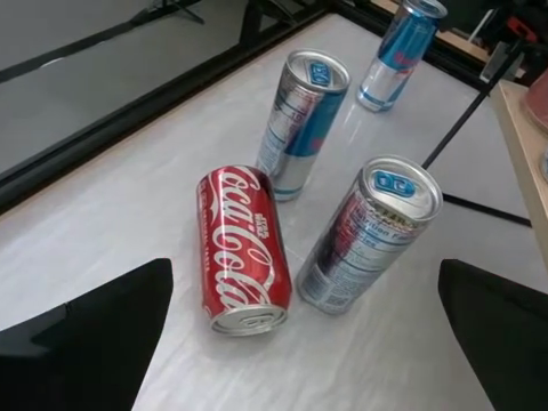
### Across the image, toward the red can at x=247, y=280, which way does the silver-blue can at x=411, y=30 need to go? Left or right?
Left

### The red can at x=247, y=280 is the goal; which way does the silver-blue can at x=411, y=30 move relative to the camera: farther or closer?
Closer

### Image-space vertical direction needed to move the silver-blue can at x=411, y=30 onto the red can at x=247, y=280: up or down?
Down

